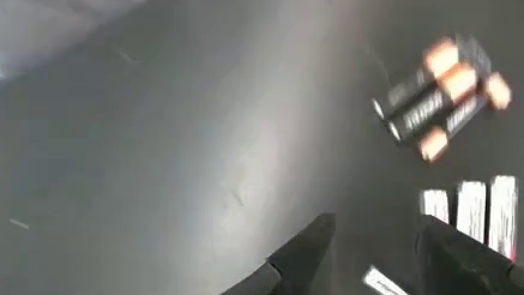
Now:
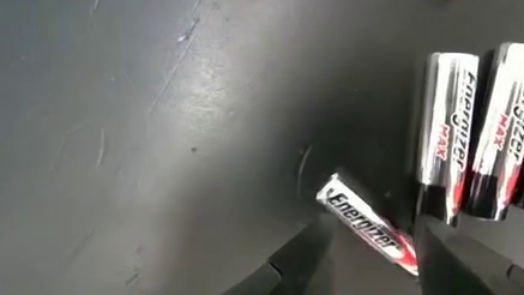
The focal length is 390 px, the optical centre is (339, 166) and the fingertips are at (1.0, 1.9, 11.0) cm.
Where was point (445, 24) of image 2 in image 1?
[427, 178]
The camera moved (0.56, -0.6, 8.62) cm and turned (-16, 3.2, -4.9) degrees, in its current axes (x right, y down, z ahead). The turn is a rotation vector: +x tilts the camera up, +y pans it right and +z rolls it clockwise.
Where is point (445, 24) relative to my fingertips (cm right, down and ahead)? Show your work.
Same point in image 1: (427, 178)
Lens distortion: small
Without the rotation = (427, 178) rotated by (16, -3.2, 4.9) degrees = (410, 74)
Disparity in y = 74 − 24 = 50 px
Pixels from centre = 74 − 166 = -92 px
Depth = (focal length × move down − pixels from centre × move ahead) ÷ disparity = (390 × (-0.6) − (-92) × 8.62) ÷ 50 = (-234 − (-793.04)) ÷ 50 = 559.04 ÷ 50 = 11.2 cm
Right of the camera = (x − centre x) × depth ÷ focal length = (445 − 339) × 11.2 ÷ 390 = 3.0 cm
Down from the camera = (y − centre y) × depth ÷ focal length = (24 − 166) × 11.2 ÷ 390 = -4.1 cm
Offset = (right, down, depth) − fingertips = (3.0, -4.1, 11.2) − (1.0, 1.9, 11.0) = (2.0, -6.0, 0.2) cm
Would closing now pinch that exact spot? no
